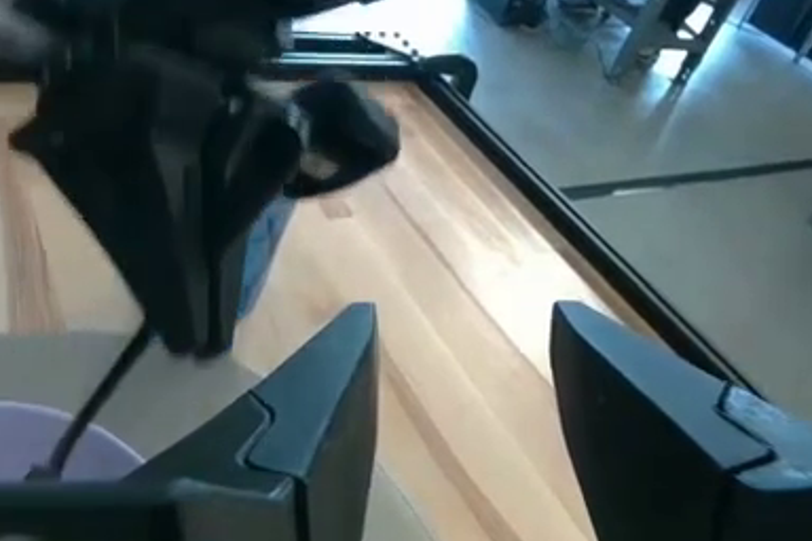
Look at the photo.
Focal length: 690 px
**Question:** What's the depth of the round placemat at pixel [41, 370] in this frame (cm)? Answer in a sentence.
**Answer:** The depth is 36cm.

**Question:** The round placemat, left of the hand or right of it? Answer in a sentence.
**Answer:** That's left.

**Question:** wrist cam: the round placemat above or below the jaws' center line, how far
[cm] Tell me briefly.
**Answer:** 14cm down relative to the gripper axis.

